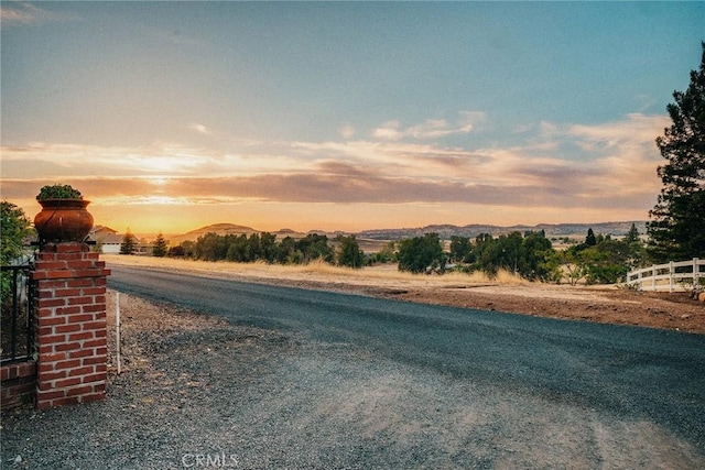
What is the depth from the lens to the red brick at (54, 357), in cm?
458.2
